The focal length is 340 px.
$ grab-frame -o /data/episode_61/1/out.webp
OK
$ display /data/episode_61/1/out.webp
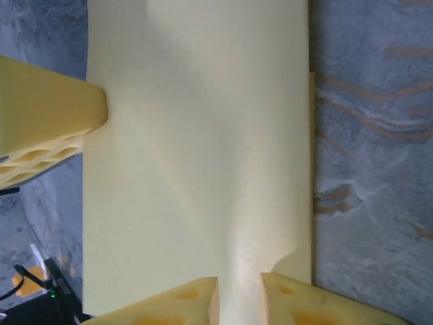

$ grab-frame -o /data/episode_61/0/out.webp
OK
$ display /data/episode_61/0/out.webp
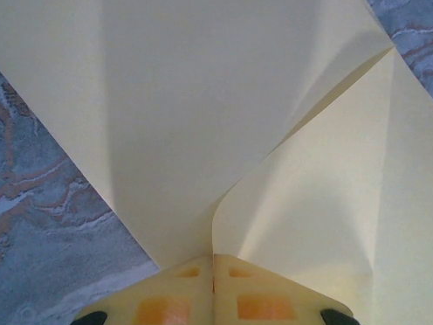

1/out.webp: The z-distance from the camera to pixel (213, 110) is 9.4 centimetres.
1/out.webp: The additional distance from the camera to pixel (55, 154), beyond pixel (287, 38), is 7.8 centimetres.
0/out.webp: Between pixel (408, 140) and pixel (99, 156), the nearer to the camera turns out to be pixel (99, 156).
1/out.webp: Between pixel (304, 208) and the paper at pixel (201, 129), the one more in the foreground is pixel (304, 208).
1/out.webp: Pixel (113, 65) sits 13.2 centimetres from the camera.
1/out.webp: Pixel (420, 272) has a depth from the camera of 6.0 centimetres.
